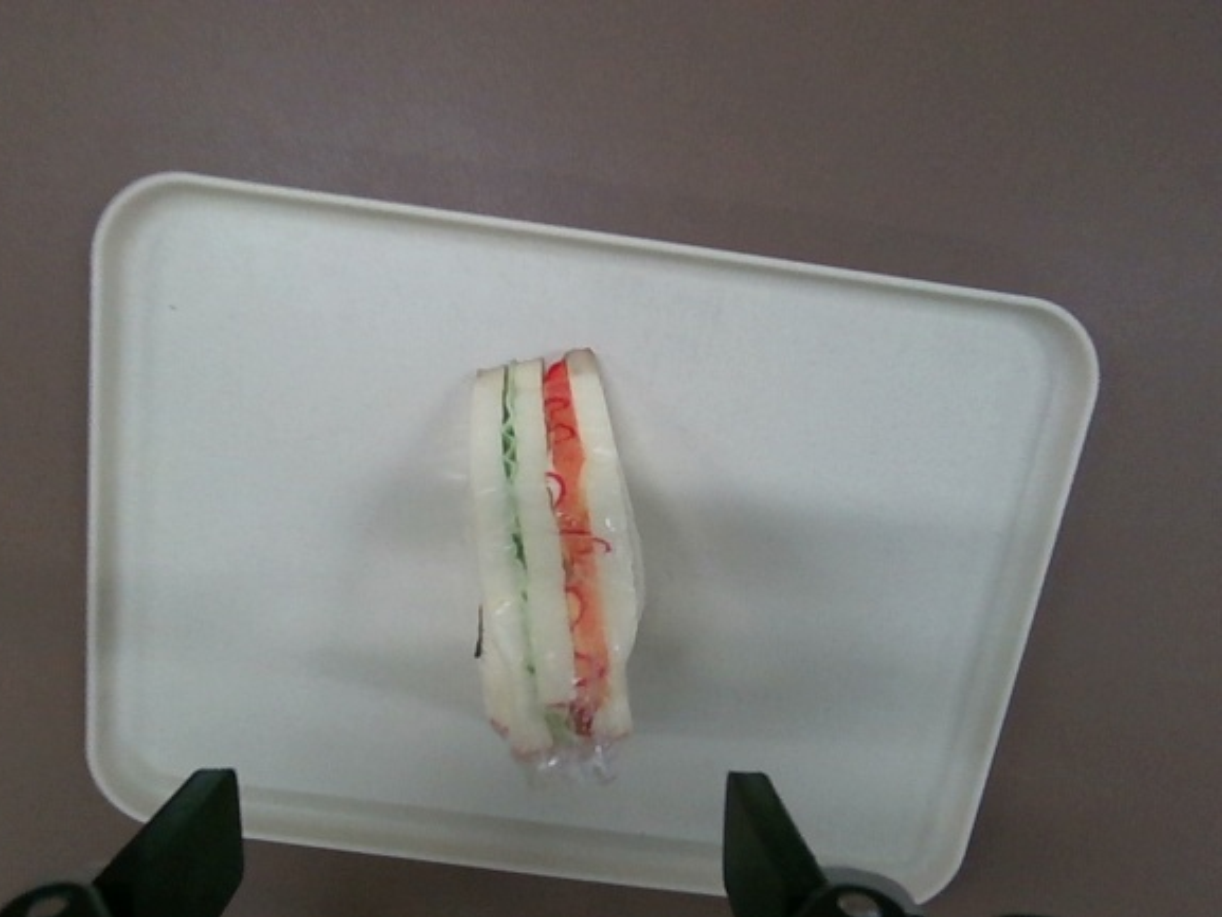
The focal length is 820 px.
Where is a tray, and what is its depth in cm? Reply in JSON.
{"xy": [250, 488], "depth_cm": 32.8}
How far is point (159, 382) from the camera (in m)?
0.318
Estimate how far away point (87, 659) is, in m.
0.339
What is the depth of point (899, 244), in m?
0.307
